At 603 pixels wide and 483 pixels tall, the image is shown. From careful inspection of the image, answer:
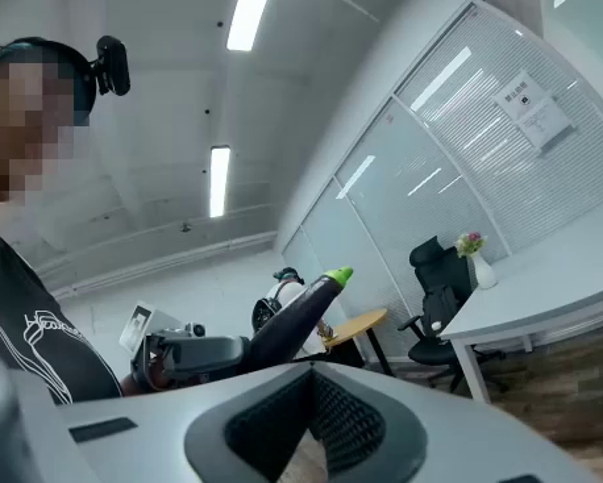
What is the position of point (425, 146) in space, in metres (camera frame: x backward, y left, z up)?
(-1.445, -1.022, 0.830)

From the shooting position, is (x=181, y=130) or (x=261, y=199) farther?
(x=261, y=199)

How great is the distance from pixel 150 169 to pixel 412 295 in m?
3.990

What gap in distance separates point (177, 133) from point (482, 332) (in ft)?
11.824

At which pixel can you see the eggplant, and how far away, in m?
(302, 308), 0.175 m

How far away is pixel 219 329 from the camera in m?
3.291

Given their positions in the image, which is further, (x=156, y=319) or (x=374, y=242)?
(x=374, y=242)

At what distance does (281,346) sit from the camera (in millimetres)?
157

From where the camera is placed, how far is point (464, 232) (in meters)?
1.303

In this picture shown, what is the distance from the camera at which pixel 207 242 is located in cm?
423.1

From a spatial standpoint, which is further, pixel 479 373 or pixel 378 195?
pixel 378 195

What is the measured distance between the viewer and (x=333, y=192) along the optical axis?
254.1 cm

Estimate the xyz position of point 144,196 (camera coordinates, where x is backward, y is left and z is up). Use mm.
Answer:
(-3030, 2728, 839)

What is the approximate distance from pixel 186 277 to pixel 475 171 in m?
4.472

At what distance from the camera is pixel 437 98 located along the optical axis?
4.077 feet

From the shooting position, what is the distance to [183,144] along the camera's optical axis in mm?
2645

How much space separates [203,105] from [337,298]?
329.5 cm

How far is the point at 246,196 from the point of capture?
405.4cm
